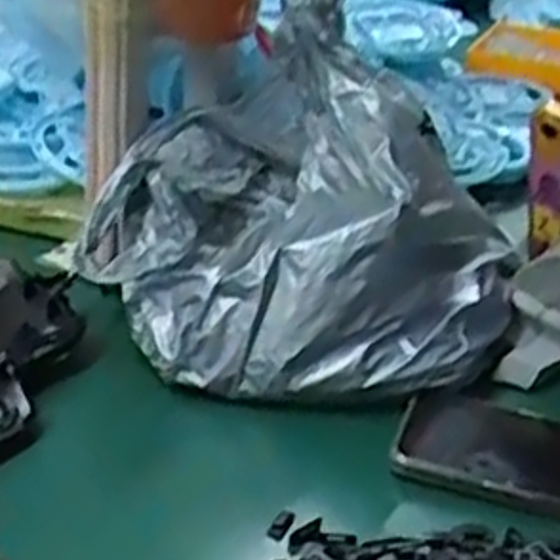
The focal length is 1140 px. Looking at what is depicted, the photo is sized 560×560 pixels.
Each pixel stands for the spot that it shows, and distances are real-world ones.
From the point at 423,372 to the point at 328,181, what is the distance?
0.423 ft

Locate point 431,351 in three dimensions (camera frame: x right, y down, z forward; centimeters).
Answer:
(8.3, 3.9, 63.2)

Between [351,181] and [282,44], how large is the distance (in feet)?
0.318

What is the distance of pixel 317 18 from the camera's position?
26.36 inches

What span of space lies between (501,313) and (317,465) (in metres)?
0.155

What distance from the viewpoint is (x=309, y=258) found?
620mm

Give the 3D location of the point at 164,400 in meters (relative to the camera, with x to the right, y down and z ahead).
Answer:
(-0.066, 0.070, 0.654)

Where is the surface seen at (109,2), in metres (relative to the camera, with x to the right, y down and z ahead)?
(-0.101, -0.163, 0.684)

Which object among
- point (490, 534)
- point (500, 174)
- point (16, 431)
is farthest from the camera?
point (500, 174)

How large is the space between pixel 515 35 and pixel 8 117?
55.9 centimetres

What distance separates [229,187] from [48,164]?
0.194 metres

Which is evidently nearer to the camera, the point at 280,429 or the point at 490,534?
the point at 490,534

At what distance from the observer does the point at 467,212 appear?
69.6 cm

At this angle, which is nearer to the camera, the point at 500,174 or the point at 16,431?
the point at 16,431

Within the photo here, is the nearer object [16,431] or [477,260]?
[16,431]

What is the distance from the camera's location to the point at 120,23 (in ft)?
2.256

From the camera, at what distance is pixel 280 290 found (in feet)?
2.055

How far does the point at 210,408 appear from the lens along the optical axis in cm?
64.6

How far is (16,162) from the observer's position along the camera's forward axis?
0.827 meters

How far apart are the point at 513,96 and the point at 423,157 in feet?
1.465

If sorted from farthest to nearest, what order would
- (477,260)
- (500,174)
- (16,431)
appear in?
(500,174)
(477,260)
(16,431)

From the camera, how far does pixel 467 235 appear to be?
0.677 metres

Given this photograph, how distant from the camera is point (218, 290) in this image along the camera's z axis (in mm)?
631
